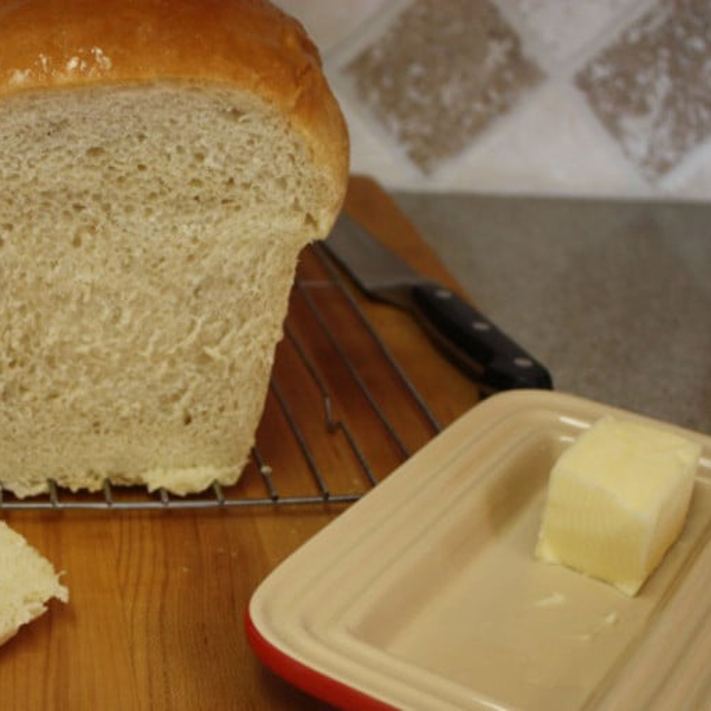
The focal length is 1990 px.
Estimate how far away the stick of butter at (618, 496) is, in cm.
60.1
